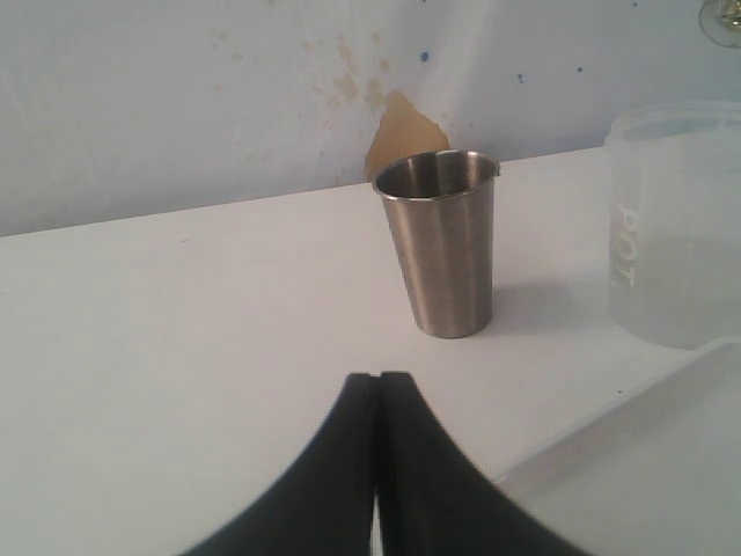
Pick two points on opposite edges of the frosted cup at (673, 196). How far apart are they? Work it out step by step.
Real size ~ 16.7 cm
Endpoints: (673, 104), (673, 345)
Size in pixels = 345 - 104 = 241 px
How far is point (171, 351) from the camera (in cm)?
48.8
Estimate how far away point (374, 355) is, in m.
0.441
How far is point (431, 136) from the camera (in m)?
0.765
